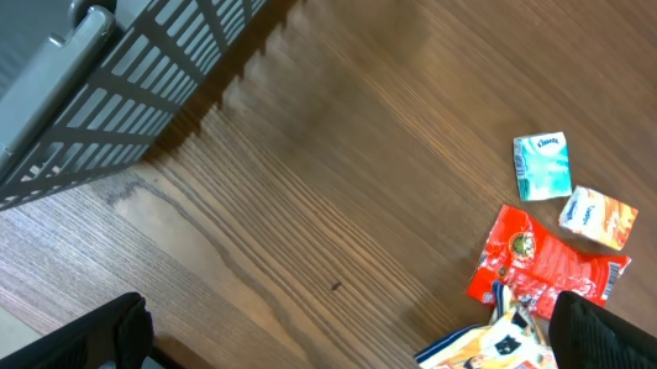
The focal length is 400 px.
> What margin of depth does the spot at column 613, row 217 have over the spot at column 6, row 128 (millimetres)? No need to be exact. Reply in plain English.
265 mm.
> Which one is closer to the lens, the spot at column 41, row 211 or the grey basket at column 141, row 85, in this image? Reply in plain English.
The closer one is the grey basket at column 141, row 85.
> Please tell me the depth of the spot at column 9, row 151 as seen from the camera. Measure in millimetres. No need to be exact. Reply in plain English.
Estimated at 171 mm.
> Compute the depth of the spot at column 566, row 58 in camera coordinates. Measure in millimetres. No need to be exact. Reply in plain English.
About 459 mm.
